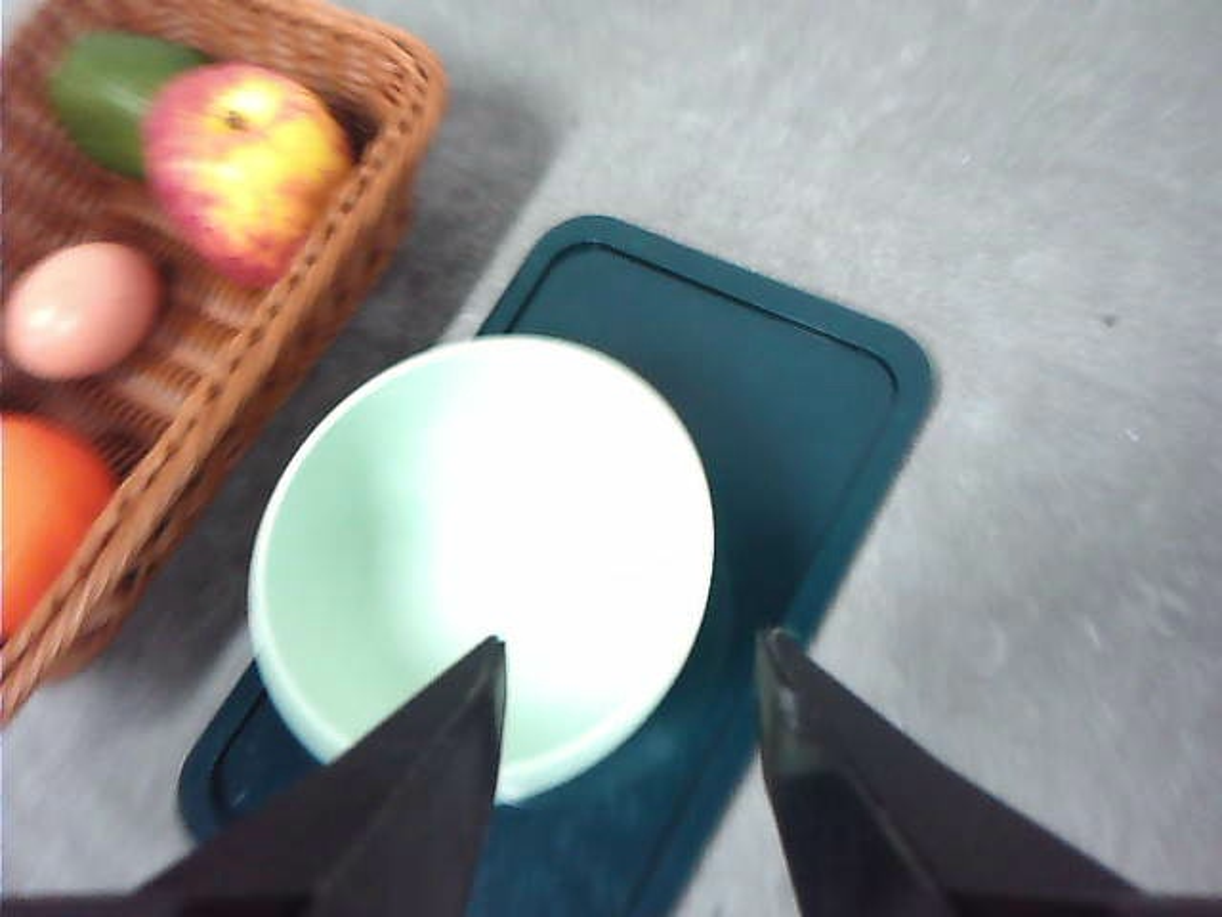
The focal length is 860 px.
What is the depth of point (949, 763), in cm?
26.2
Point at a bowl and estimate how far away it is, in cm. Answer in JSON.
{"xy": [476, 553], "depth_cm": 29.2}
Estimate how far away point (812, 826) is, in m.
0.096
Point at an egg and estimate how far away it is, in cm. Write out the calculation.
Location: (79, 308)
Endpoints: (82, 245), (82, 379)
Apparent span = 379 - 245 = 134 px
Actual span: about 5.0 cm
Depth = focal length * actual span / apparent span = 860 * 5.0 / 134 = 32.1 cm
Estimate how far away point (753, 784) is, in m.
0.268
